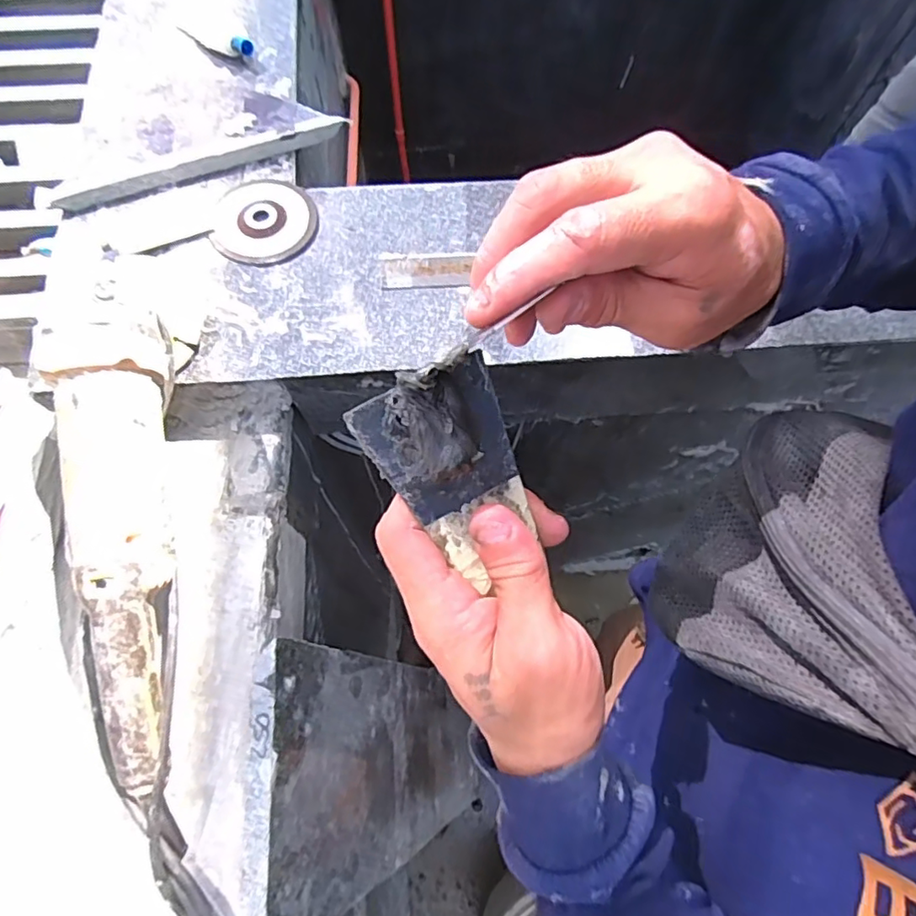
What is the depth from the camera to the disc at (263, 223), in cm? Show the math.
Opposite edges: (210, 223), (318, 223)
True size across the line of sight ≈ 10.0 cm
Apparent size = 318 − 210 = 108 px
Focal length ≈ 580 px
Distance from the camera = focal length × true size ÷ apparent size = 580 × 10.0 ÷ 108 = 53.7 cm
